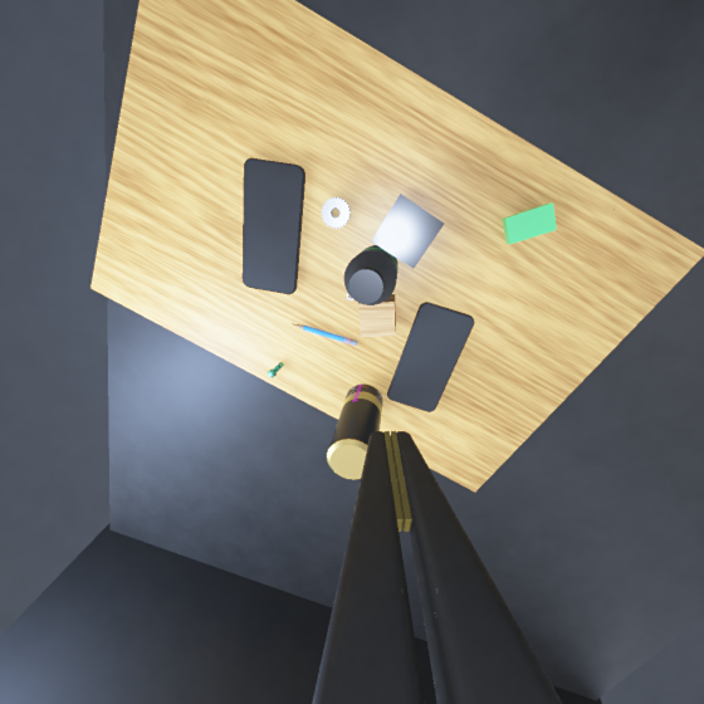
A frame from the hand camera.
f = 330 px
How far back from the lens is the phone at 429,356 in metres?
0.426 metres, roughly.
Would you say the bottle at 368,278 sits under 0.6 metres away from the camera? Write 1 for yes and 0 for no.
1
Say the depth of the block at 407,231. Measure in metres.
That's 0.331 metres.
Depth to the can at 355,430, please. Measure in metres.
Its depth is about 0.358 metres.
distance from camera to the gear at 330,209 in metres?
0.376 metres.
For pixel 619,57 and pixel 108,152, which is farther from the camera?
pixel 108,152
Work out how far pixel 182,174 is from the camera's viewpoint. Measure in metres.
The depth is 0.394 metres.
